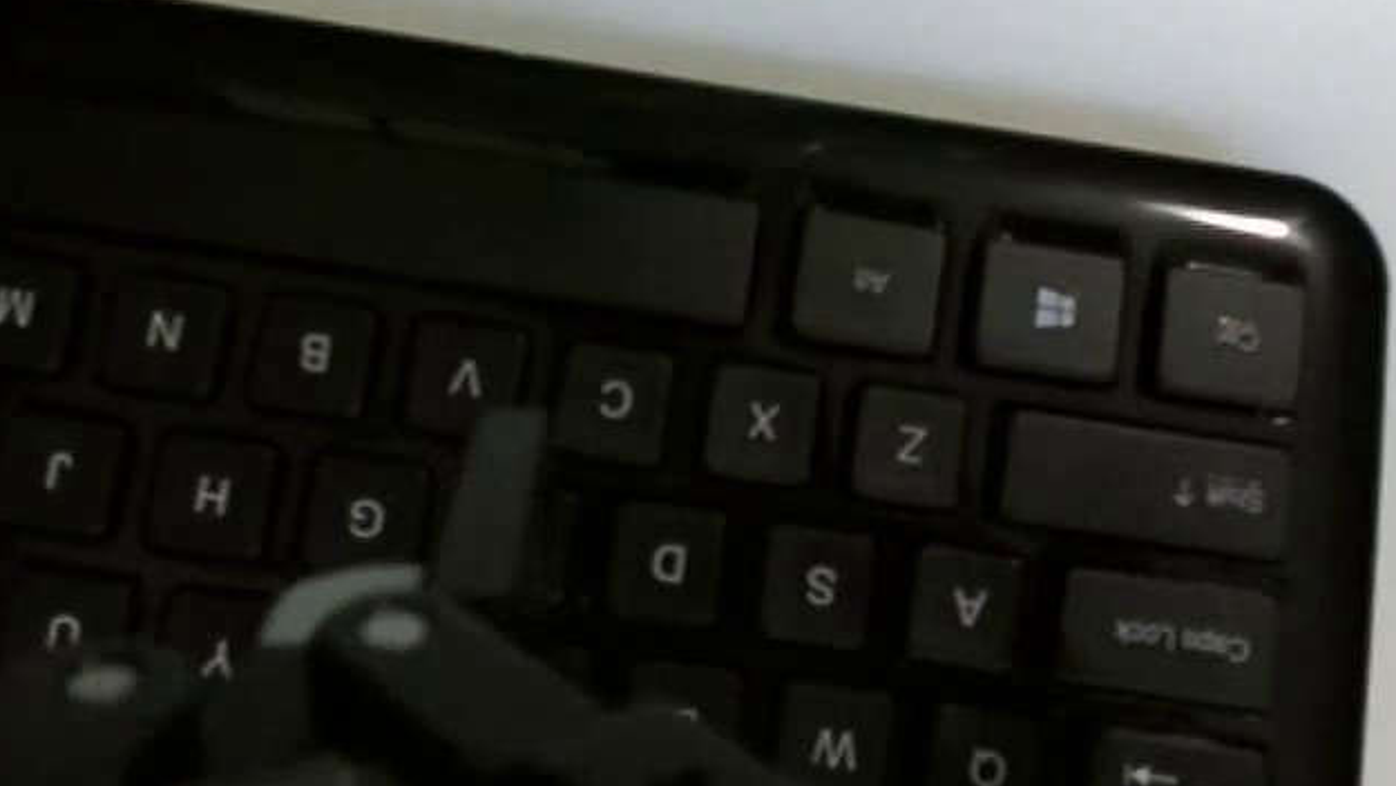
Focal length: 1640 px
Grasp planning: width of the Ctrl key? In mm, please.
19 millimeters
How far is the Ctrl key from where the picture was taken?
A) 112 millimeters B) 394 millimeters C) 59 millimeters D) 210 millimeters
D
